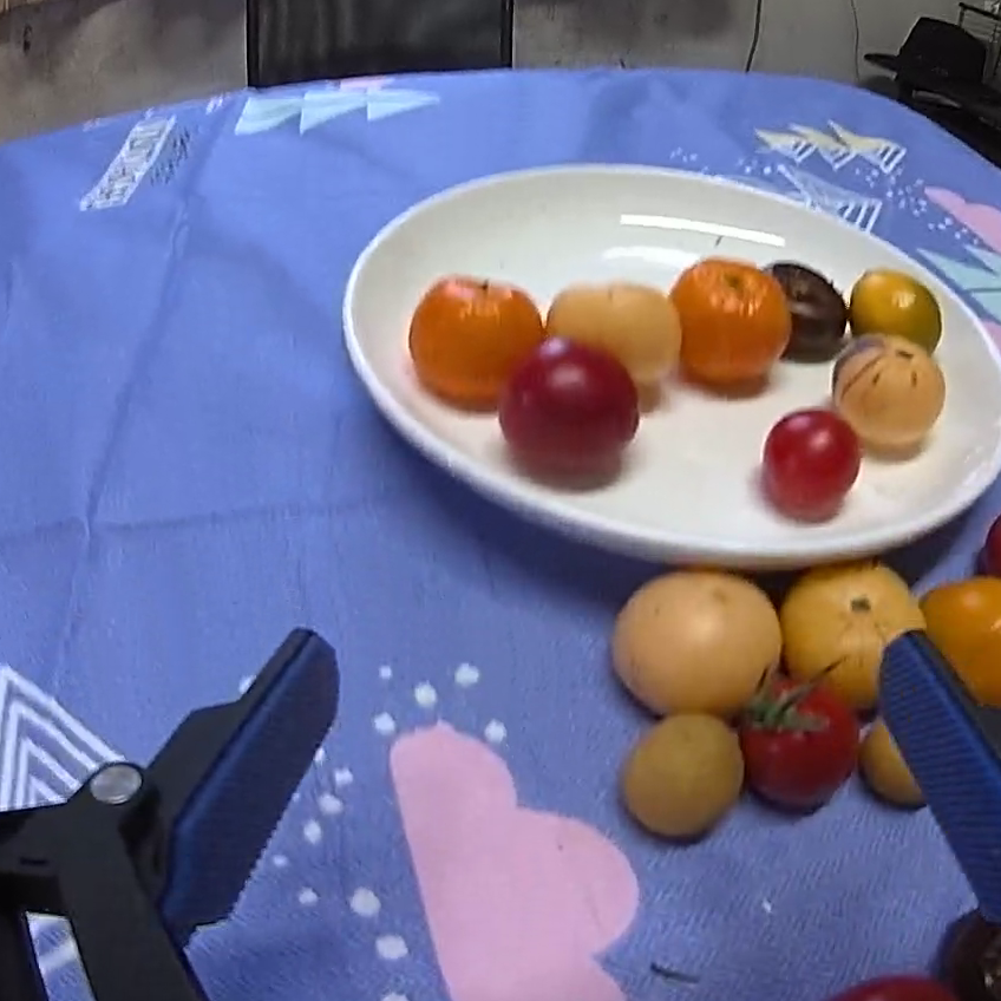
Operator: For the small red tomato located at (812, 453) to come early in a sideways sweep across the picture, which side should the sweep start on, right or left?
(1) left (2) right
Robot: 2
Operator: To approach the small red tomato located at (812, 453), should a gripper at the image's centre head left or right in the picture?
(1) left (2) right
Robot: 2
